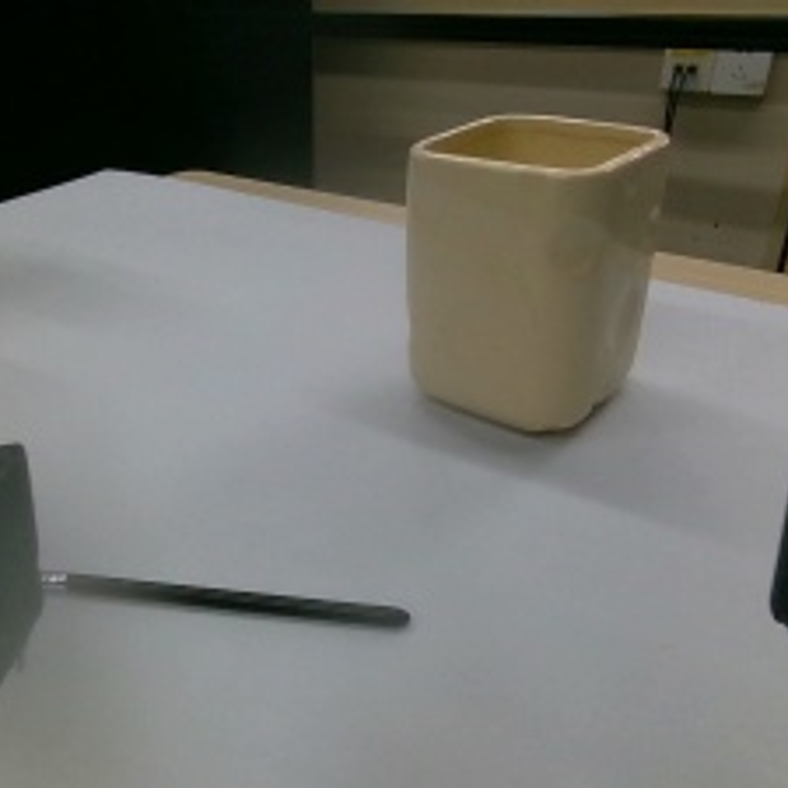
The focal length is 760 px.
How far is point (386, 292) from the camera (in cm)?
44.9
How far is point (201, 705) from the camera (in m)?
0.21
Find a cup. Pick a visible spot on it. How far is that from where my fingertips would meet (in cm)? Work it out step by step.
Where the fingertips would meet: at (395, 476), depth ≈ 11.2 cm
Cup: at (534, 187), depth ≈ 25.8 cm
Ahead = object depth - fingertip depth = 25.8 - 11.2 = 14.6 cm
Right of the fingertips ≈ 5.9 cm
Down from the fingertips ≈ -8.8 cm
Total distance = √(ahead² + right² + down²) = √(14.6² + 5.9² + (-8.8)²) = 18.0 cm
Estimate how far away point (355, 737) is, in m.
0.20
